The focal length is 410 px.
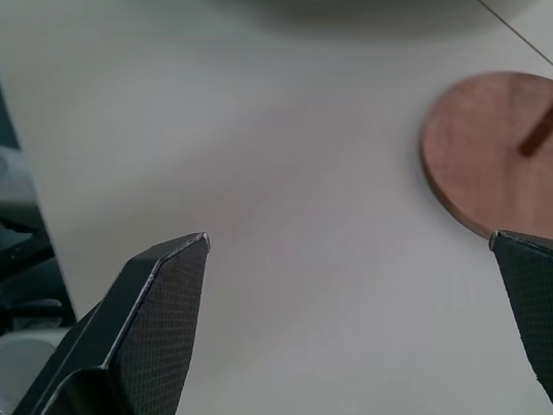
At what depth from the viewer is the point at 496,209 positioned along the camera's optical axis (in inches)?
9.99

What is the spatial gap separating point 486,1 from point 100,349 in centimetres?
42.4

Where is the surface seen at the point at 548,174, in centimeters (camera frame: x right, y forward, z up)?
(18.2, 26.3, 2.2)

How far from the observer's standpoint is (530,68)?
32.4cm

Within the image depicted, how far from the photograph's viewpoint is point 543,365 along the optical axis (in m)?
0.078

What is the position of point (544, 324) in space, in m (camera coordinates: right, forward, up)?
(0.053, 0.078, -0.023)

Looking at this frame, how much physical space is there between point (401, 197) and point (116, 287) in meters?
0.230

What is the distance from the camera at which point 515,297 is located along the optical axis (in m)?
0.089

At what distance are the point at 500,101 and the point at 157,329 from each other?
12.09 inches

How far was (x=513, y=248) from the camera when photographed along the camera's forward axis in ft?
0.297

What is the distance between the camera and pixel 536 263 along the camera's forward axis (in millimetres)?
81

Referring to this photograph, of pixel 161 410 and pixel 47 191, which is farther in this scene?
pixel 47 191

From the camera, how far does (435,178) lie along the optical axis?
26.5 cm

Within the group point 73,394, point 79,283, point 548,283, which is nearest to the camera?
point 73,394

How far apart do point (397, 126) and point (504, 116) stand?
76 mm

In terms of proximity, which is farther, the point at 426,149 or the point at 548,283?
the point at 426,149

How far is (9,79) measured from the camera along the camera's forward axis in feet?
1.123

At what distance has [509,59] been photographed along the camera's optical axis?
1.081ft

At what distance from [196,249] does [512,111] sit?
11.15 inches

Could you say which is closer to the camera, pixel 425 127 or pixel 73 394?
pixel 73 394

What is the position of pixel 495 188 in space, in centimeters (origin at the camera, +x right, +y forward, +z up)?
(14.4, 26.0, 1.2)

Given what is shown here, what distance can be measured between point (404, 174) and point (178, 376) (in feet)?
0.773

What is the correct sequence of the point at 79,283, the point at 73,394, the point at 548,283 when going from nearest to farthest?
the point at 73,394 → the point at 548,283 → the point at 79,283
